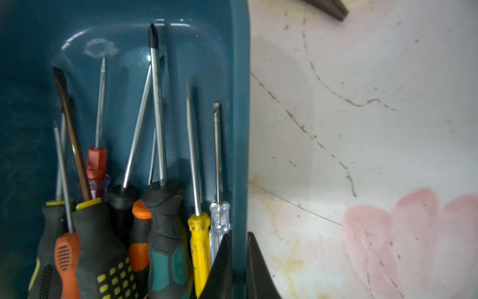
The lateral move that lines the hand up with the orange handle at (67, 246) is 0.114m left.
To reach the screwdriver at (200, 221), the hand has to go left.
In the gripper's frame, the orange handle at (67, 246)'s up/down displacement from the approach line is 0.017m down.
